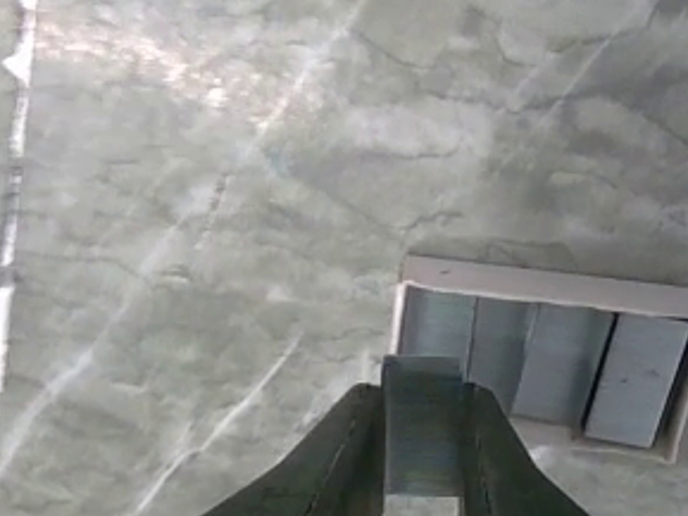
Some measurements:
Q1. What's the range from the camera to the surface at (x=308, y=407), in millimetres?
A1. From the viewpoint of this photo, the surface at (x=308, y=407) is 185 millimetres away.

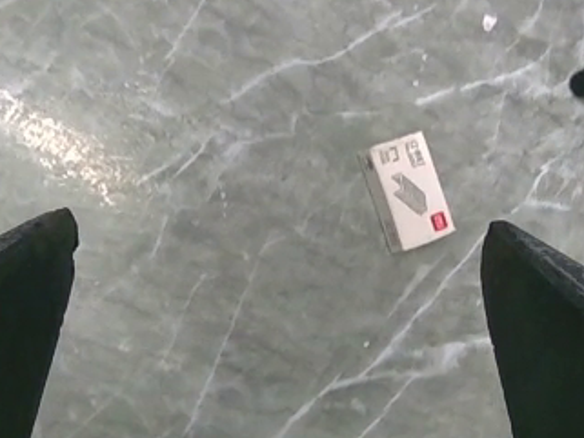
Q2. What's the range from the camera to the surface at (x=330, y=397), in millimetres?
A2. From the viewpoint of this photo, the surface at (x=330, y=397) is 349 millimetres away.

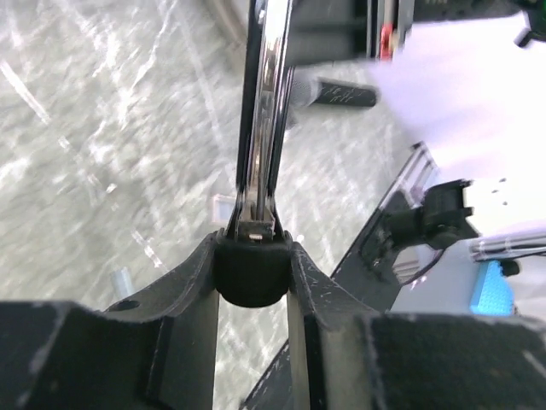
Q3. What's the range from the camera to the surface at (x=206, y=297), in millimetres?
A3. From the viewpoint of this photo, the surface at (x=206, y=297) is 83 millimetres away.

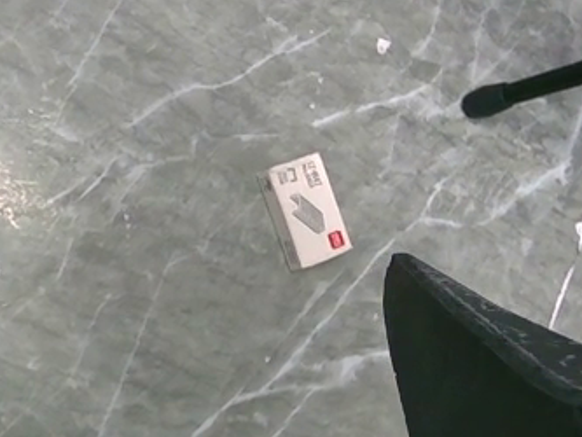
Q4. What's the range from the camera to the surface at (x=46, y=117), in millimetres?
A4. From the viewpoint of this photo, the surface at (x=46, y=117) is 313 millimetres away.

